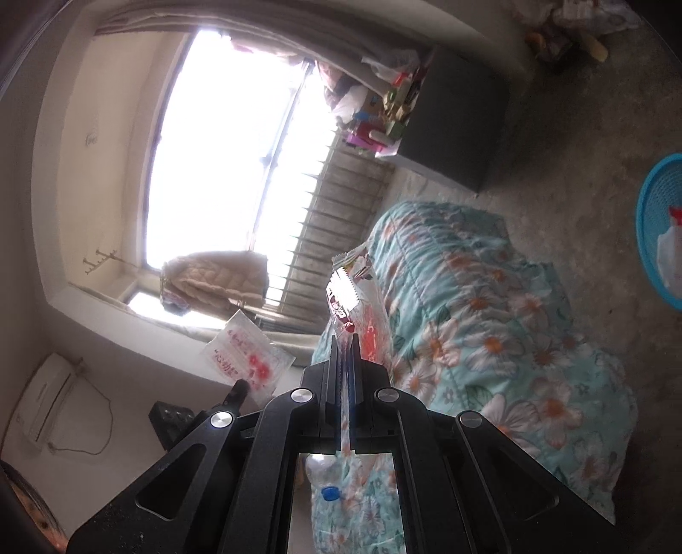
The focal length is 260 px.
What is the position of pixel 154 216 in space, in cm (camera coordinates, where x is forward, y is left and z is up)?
(215.4, 201.9, 66.9)

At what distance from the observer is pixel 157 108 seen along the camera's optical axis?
156.5 centimetres

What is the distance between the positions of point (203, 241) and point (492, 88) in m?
2.614

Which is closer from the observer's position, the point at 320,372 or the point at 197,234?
the point at 320,372

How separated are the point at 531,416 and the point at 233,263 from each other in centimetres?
214.1

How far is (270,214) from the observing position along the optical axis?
230.0cm

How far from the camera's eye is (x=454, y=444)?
0.061 m

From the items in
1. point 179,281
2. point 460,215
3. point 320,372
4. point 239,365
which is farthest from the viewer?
point 179,281

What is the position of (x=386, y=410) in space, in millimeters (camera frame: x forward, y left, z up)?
(74, -12, -41)

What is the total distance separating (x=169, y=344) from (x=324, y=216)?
1.679 m

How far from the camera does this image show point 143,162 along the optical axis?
177.1 centimetres

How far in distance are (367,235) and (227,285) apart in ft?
4.399

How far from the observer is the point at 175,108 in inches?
67.78

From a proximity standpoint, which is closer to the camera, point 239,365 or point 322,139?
point 239,365

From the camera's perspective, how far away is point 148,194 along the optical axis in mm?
2035

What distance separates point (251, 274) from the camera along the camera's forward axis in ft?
6.652

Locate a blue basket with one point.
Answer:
(652,222)

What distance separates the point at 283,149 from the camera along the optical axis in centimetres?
203.6
